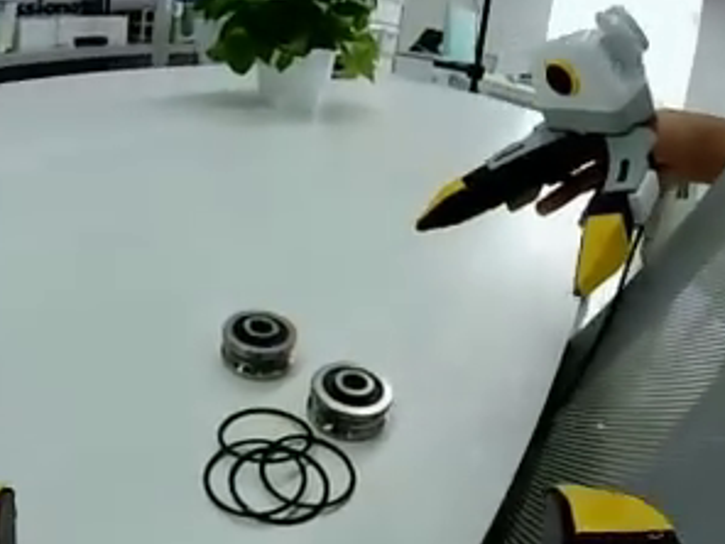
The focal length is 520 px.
**Question:** To grasp one of the wheels, what opening width is needed (millimetres)? Answer in a sentence.
**Answer:** In reality, one of the wheels is 40 millimetres wide.

